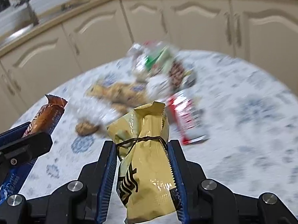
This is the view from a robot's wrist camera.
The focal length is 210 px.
Input: Roughly how far is the red-and-white packet located at (x=186, y=119) from the crumpled yellow wrapper located at (x=144, y=168) in the actual scene?
Output: 18.0 cm.
Input: Depth of the red-and-white packet located at (x=186, y=119) from the viewer?
Output: 26.7 cm.
Input: Does a 8 cm opening suffice to grasp the red-and-white packet located at (x=186, y=119) across its width? Write 1 for yes and 0 for no.
Output: 1
